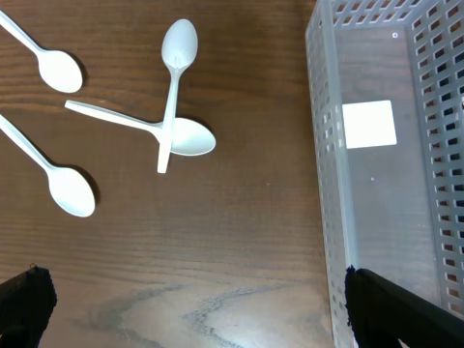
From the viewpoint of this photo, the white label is 31 cm away.
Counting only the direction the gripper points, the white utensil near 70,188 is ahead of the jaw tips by 21 cm.
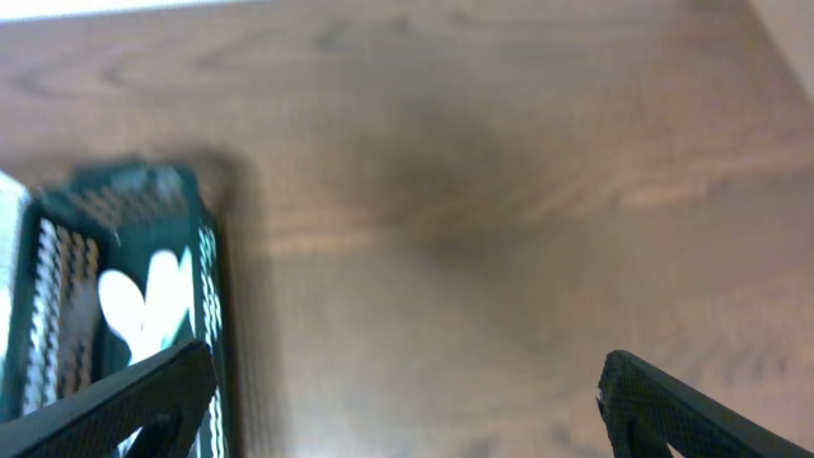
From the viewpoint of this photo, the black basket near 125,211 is 36 cm away.
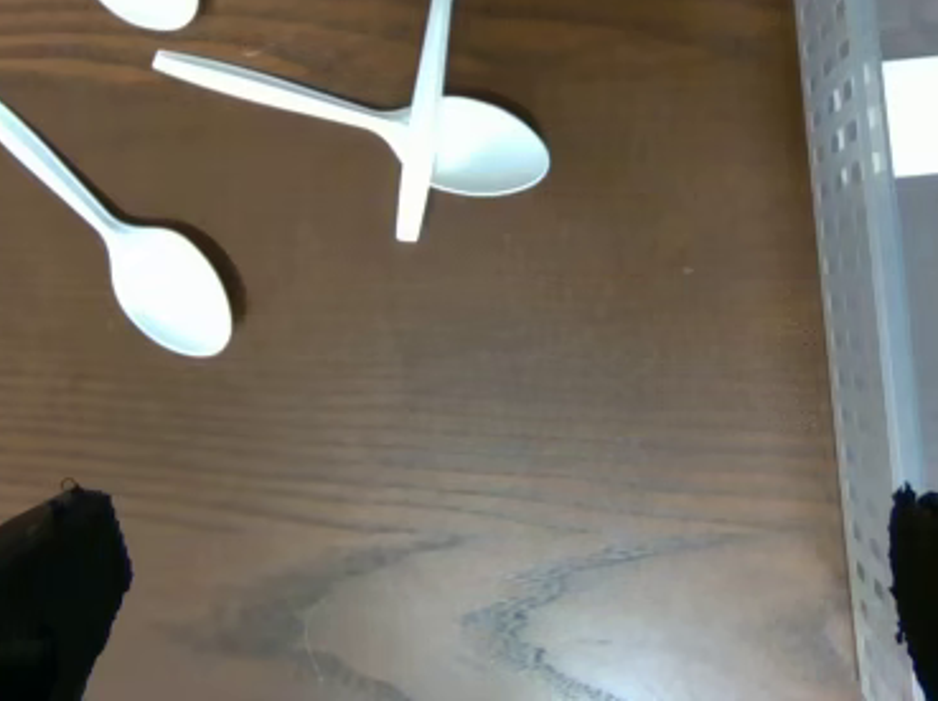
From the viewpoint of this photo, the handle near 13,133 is 34 cm away.
